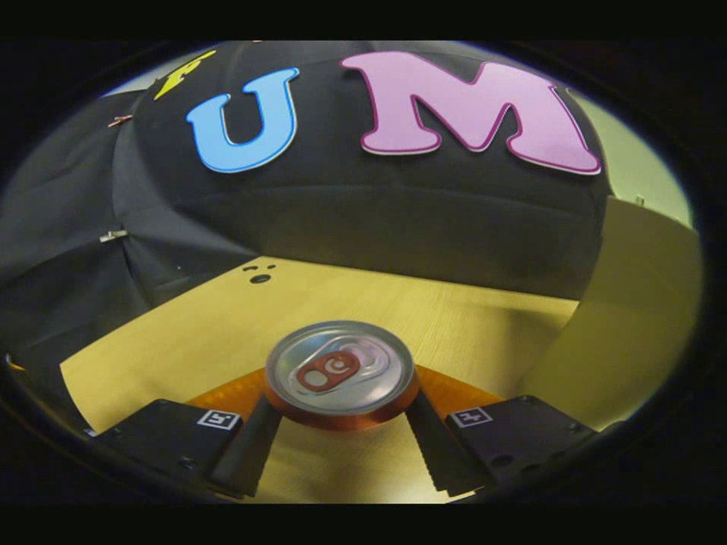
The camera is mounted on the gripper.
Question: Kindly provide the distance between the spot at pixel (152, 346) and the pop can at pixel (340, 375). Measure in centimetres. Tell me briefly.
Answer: ~45.1 cm

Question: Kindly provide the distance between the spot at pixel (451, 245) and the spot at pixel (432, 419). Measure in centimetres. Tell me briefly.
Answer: ~39.6 cm

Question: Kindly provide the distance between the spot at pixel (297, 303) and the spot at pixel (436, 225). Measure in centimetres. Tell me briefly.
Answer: ~31.3 cm

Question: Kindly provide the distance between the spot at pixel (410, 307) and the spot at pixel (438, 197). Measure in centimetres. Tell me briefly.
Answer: ~23.5 cm

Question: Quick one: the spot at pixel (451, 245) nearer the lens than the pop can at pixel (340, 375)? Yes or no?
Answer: no

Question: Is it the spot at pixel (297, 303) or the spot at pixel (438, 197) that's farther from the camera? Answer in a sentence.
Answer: The spot at pixel (297, 303) lies farther out.

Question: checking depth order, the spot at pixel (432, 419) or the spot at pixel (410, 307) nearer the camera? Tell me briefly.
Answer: Going with the spot at pixel (432, 419).

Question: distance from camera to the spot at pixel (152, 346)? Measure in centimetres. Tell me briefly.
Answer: Depth: 27.0 cm.

